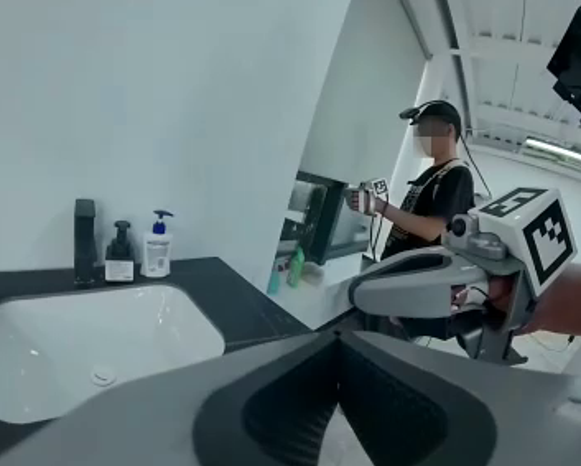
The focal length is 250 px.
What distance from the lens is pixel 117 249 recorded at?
53.5 cm

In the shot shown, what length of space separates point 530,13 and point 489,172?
2.889 meters

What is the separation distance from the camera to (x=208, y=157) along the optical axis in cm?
69.6

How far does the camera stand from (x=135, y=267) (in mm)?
628

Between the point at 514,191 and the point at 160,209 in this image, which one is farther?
the point at 160,209

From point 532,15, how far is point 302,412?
2.804 m

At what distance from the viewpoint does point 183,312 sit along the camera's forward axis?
57.6 centimetres

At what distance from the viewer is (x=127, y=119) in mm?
512

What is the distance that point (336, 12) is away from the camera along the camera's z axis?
2.524 feet

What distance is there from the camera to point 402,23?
4.657 feet

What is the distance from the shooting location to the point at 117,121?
1.638 feet

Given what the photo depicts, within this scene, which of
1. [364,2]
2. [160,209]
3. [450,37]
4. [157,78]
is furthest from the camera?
[450,37]

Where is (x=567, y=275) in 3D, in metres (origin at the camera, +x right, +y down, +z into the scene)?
(0.253, 0.047, 0.145)

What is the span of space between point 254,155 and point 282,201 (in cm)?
23.4

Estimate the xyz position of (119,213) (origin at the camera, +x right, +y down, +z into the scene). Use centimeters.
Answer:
(-42.9, -4.3, 58.0)

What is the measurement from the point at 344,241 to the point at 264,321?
1632mm

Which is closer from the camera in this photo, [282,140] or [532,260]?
[532,260]

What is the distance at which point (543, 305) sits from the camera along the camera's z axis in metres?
0.156

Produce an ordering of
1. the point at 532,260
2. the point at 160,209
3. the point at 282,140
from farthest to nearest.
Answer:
the point at 282,140, the point at 160,209, the point at 532,260

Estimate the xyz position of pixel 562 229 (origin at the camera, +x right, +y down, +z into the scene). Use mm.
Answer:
(212, 2, 126)

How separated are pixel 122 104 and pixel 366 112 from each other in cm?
147.2

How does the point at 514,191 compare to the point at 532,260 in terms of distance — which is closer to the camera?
the point at 532,260

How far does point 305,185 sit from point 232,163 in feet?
3.047
